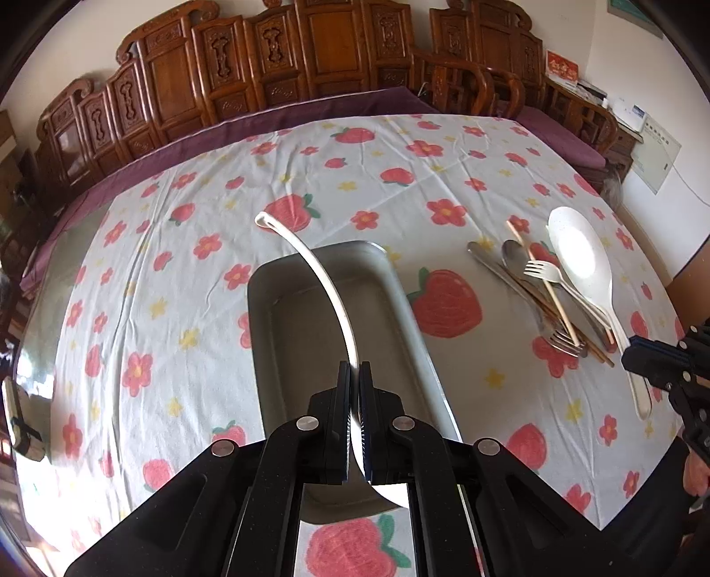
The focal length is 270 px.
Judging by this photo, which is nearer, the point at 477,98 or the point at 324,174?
the point at 324,174

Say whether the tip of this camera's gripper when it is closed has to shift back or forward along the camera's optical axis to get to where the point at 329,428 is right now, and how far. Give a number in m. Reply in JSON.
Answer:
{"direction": "back", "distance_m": 0.050}

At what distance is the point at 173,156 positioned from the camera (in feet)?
2.462

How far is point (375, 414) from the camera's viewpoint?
0.085 metres

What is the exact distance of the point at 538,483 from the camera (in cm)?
4.6

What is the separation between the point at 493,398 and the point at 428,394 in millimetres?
68

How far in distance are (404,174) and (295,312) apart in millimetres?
271

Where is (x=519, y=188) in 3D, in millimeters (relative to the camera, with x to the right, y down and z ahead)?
(276, -189, 367)

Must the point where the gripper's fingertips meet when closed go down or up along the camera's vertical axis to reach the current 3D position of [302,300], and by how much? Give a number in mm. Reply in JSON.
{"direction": "up", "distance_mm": 37}

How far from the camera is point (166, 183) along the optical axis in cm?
43.2

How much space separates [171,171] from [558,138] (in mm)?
1294

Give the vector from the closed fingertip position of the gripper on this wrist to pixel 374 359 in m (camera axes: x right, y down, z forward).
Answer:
(0.018, 0.015, 0.106)

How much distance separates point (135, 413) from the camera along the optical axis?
0.208 meters

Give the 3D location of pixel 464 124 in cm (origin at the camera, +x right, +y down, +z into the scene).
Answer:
(25.7, -41.5, 50.0)

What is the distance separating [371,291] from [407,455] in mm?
207

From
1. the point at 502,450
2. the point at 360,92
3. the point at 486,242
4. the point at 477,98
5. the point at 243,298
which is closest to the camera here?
the point at 502,450

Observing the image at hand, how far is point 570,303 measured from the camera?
0.255 metres

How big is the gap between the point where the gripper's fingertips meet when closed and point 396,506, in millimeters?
95

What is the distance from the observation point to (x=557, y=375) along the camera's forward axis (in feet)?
0.706

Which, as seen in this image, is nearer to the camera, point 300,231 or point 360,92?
point 300,231

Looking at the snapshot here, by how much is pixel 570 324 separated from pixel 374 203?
0.282 meters

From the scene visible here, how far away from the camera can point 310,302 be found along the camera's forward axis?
267 mm

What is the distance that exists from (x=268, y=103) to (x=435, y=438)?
126.6cm

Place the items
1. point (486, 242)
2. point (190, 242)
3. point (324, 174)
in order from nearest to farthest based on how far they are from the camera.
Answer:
point (486, 242)
point (190, 242)
point (324, 174)

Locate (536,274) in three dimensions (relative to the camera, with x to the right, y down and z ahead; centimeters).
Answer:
(20.8, -3.1, 26.2)

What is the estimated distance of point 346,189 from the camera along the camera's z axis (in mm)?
363

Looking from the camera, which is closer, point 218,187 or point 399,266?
point 399,266
